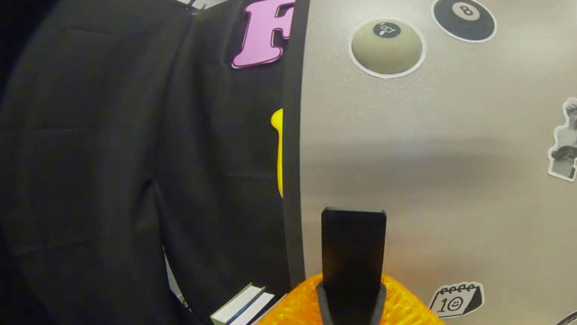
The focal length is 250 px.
Question: Looking at this photo, would you say pixel (201, 296) is nearer to the camera than pixel (478, 263)?
Answer: no

Question: Looking at this photo, would you say pixel (300, 23) is nearer to the camera than pixel (511, 105)?
Answer: no

Question: What distance separates pixel (377, 107) from the camera? In m, please. Round it. Just the number.
Answer: 0.13

Question: Range to pixel (393, 134)? In m, please. Round it. Just the number.
Answer: 0.13

Question: Estimate depth: pixel (497, 82). In m, please. Round it. Just the number.
Answer: 0.10

